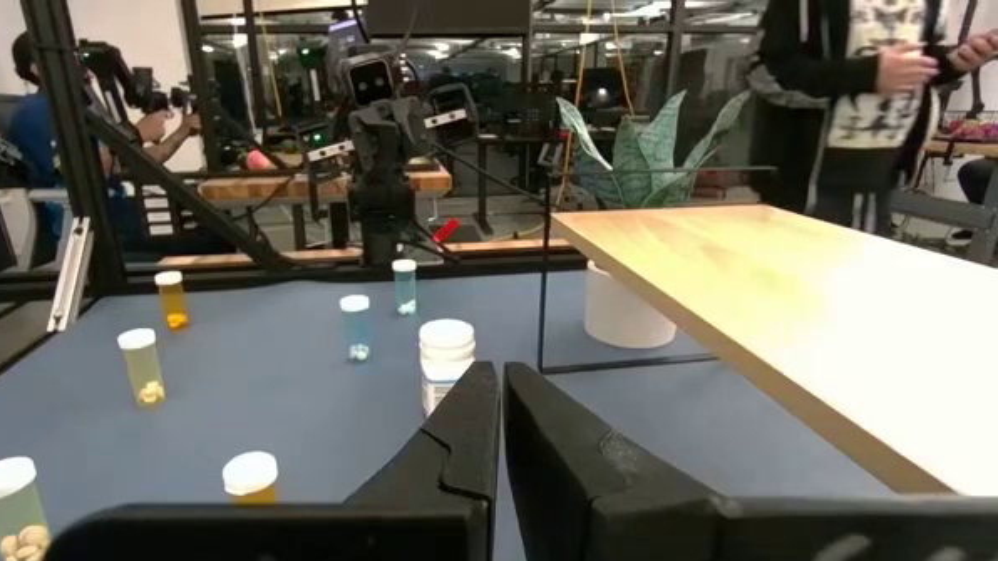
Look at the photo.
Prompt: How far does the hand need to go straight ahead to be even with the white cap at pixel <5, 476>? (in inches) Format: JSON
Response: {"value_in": 5.3}

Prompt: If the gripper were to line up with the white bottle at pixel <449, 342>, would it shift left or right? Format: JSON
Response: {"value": "left"}

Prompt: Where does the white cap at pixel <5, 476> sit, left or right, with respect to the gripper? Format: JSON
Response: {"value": "left"}

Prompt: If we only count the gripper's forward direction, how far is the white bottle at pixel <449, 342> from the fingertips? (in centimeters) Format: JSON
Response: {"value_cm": 24.9}

